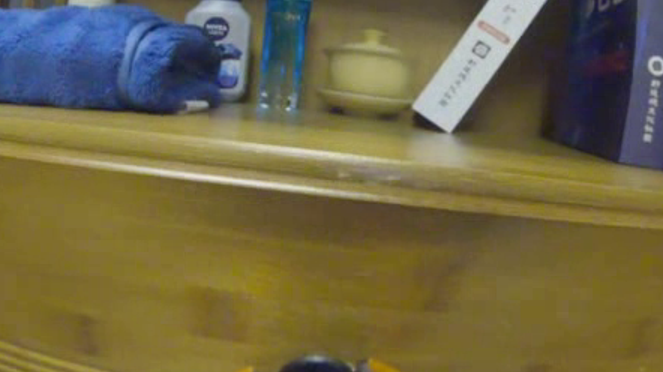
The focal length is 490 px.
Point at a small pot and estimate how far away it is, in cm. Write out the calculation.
Location: (368, 65)
Edge pixels: (329, 63), (408, 63)
Span in pixels = 408 - 329 = 79 px
Real span ~ 6.3 cm
Depth = focal length * real span / span in pixels = 490 * 6.3 / 79 = 39.1 cm
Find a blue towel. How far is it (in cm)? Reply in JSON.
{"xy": [74, 57], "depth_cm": 20.0}
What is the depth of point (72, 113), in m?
0.192
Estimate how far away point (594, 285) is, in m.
0.139
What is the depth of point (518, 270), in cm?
13.7
